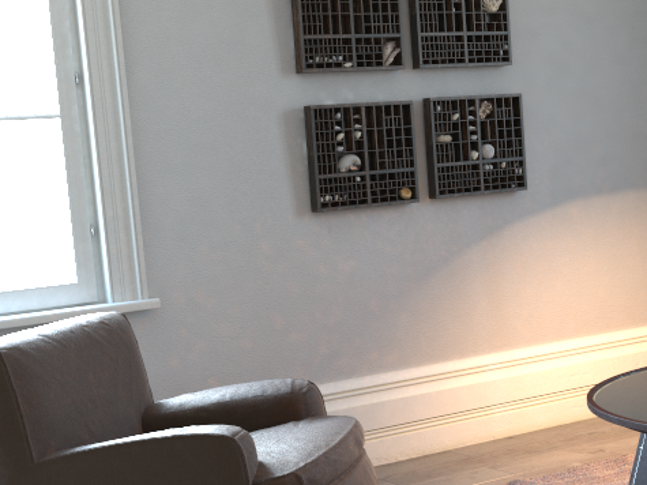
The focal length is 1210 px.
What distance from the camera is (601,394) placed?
3164 mm

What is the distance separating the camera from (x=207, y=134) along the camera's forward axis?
4.54m

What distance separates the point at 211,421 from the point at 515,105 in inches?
89.6

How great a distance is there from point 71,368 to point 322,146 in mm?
1777

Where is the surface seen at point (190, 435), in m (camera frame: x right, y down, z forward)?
(-0.31, 0.46, 2.87)

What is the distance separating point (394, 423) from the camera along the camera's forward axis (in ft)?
15.9

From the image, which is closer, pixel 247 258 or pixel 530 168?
pixel 247 258

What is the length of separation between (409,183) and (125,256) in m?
1.21

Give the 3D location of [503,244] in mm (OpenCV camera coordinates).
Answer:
(772, 9, 5158)

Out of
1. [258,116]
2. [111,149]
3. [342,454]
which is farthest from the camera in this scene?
[258,116]

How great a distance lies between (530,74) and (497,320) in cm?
109

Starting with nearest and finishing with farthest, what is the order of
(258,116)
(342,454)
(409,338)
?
(342,454)
(258,116)
(409,338)

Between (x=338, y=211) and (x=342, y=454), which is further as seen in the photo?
(x=338, y=211)

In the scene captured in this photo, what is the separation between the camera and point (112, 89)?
4354 mm

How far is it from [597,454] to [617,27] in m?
2.02

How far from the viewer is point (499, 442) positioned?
5012 millimetres

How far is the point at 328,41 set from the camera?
474 centimetres

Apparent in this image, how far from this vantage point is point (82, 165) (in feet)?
14.3

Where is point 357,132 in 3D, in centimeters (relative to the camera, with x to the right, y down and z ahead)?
(14, -43, 476)

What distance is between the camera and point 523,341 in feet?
17.1

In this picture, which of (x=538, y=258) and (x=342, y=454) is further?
(x=538, y=258)

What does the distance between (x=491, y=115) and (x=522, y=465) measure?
58.4 inches

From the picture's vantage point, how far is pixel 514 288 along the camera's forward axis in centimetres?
518
